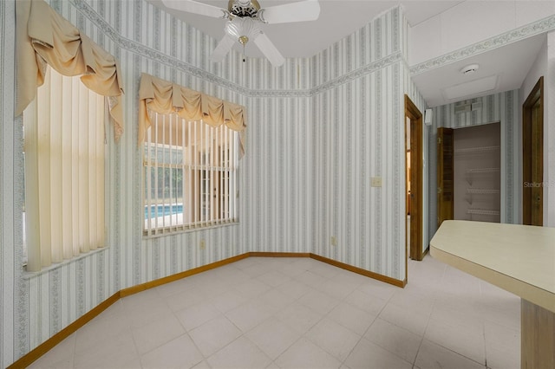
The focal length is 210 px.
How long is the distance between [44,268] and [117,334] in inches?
27.2

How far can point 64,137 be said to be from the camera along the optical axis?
1617 mm

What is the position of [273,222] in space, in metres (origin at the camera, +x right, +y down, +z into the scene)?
(-0.06, 0.59, 3.31)

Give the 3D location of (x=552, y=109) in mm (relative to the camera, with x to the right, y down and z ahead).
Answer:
(2391, -651, 1829)

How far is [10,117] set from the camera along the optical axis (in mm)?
1271

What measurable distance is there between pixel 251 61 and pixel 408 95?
7.42 feet

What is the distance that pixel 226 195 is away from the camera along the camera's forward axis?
3.09 m

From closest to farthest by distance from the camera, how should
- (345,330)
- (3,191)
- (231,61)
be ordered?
(3,191) → (345,330) → (231,61)

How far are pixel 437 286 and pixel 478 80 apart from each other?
260 centimetres

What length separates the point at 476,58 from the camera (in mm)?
2184

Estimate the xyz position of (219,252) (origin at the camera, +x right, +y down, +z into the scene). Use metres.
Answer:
(-0.80, 0.95, 2.93)

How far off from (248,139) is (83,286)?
2.44 m

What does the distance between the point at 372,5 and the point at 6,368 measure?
163 inches

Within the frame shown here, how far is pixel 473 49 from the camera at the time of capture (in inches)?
84.0

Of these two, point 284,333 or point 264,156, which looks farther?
point 264,156

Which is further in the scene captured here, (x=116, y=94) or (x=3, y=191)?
(x=116, y=94)

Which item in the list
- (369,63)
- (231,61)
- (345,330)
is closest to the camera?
(345,330)

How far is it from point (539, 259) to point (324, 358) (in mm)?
1244

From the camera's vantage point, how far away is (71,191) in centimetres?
167

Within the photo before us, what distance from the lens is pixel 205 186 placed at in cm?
287

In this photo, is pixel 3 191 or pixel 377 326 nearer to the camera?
pixel 3 191

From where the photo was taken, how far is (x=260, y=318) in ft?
5.80

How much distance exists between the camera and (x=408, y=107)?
2.63 m
